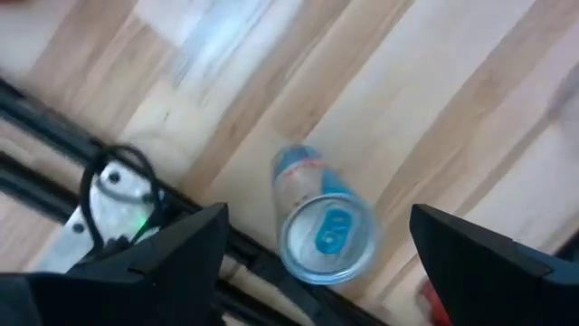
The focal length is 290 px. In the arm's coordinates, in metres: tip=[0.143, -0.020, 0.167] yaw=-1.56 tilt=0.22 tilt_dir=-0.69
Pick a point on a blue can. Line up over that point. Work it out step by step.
Blue can: pixel (322, 222)
Spot straight below the gripper: (290, 172)
Offset right in the image ~ 0.011 m
Offset up in the image ~ -0.017 m
Image right, in the arm's axes = (cos(yaw), sin(yaw)) = (cos(-1.56), sin(-1.56)) = (0.011, -1.000)
Image up, in the arm's axes = (-sin(yaw), cos(yaw)) = (1.000, 0.011)
Move = offset right * image right + offset up * image up = 0.011 * (0.011, -1.000) + (-0.017) * (1.000, 0.011) = (-0.017, -0.011) m
Goal = tip + move = (0.143, -0.020) + (-0.017, -0.011) = (0.126, -0.031) m
Distance to move = sqrt((-0.017)**2 + (-0.011)**2) = 0.02025 m
Lined up already (within 0.02 m)? 0.02025 >= 0.02, so no
